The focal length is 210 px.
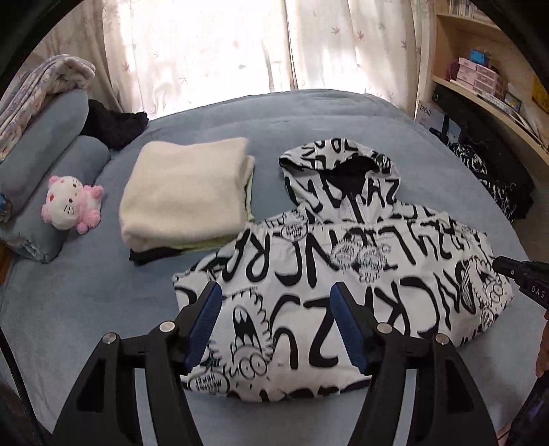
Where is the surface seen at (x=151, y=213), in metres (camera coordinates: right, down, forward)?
(-0.234, -0.037, 0.359)

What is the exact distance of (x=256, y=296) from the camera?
0.300 meters

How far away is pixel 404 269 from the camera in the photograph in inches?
11.97

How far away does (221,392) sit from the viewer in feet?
0.695

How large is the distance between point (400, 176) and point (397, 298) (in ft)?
1.181

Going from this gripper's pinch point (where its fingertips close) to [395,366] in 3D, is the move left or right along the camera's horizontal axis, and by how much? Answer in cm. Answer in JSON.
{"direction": "right", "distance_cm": 4.0}

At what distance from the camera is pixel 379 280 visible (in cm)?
29.6

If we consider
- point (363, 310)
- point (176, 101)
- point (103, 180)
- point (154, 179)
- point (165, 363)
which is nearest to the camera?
point (165, 363)

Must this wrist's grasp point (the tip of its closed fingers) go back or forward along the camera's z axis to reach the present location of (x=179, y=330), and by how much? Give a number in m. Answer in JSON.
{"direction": "back", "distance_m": 0.059}

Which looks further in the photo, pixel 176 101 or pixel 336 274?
pixel 176 101

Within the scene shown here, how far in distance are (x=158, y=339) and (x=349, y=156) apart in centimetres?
54.1

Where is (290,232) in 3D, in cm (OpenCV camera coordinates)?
(3.0, 0.0, 36.4)

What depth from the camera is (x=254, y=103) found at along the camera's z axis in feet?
2.858

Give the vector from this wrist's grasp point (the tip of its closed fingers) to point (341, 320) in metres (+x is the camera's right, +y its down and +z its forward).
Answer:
(0.032, 0.007, -0.041)

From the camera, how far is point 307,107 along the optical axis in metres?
0.789

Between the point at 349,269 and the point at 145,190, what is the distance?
0.418 m

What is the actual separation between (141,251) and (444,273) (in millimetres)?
603

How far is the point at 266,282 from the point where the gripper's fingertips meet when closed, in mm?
191

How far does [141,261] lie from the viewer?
384mm

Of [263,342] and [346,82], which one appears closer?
[263,342]

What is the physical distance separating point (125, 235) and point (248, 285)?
258 mm

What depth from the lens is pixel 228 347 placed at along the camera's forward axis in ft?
0.835

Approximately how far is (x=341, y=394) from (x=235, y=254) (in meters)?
0.271

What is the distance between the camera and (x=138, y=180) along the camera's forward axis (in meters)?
0.390

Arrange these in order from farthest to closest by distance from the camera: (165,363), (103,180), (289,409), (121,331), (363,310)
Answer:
1. (103,180)
2. (121,331)
3. (289,409)
4. (363,310)
5. (165,363)

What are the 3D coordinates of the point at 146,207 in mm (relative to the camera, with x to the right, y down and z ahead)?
(-249, -49, 362)

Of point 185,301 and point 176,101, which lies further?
point 176,101
